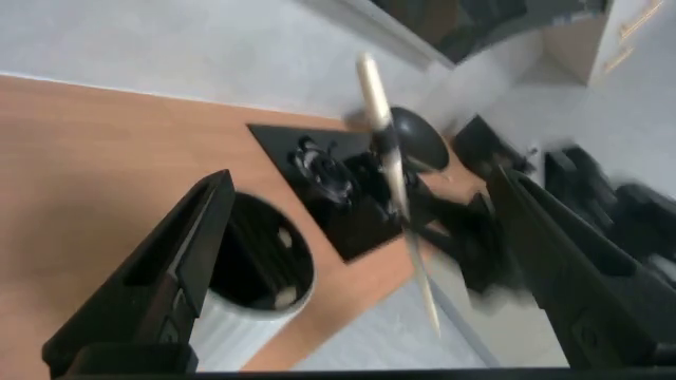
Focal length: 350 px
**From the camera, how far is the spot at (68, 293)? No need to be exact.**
34 centimetres

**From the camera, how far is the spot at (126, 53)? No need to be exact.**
58 centimetres

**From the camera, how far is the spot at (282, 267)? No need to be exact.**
29 centimetres

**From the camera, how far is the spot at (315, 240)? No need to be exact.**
65 centimetres

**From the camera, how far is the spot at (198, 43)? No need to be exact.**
65 centimetres

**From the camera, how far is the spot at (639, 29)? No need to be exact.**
126 centimetres

